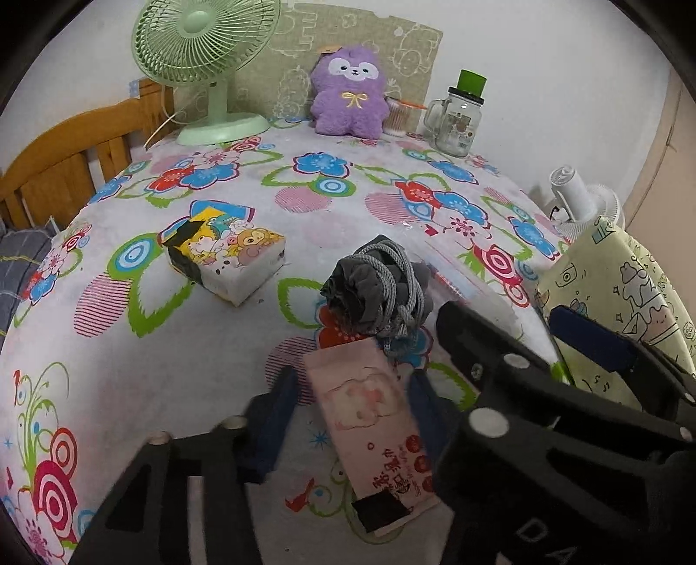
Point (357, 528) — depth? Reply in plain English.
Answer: About 85mm.
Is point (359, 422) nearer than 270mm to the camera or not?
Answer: Yes.
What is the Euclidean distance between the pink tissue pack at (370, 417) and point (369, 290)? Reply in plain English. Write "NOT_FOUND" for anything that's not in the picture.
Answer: Looks like 59mm.
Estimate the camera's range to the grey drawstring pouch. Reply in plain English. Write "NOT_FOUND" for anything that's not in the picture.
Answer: Maybe 124mm.
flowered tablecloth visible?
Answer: Yes.
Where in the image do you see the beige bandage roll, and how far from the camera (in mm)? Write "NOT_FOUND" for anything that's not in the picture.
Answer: NOT_FOUND
